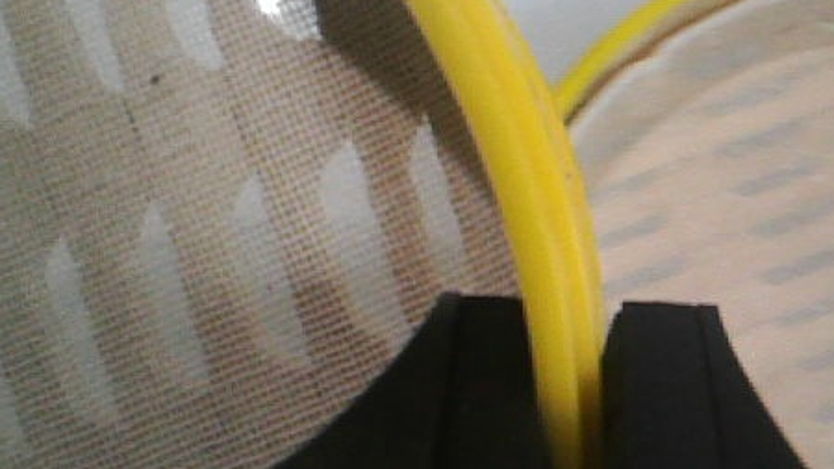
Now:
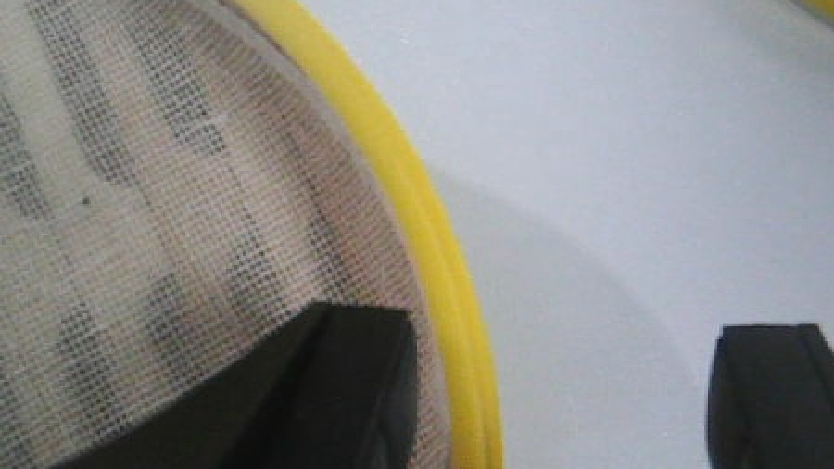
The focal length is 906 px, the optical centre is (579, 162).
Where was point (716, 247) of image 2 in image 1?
out of view
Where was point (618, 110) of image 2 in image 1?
out of view
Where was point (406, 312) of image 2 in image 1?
on the gripper
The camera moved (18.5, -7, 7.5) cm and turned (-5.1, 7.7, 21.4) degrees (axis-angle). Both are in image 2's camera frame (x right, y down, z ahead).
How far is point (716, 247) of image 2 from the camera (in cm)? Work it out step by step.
Match in image 1: out of view, so can't triangulate
Estimated depth ≈ 27.1 cm
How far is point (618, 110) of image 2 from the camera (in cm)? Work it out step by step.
Match in image 1: out of view, so can't triangulate
Estimated depth ≈ 27.5 cm
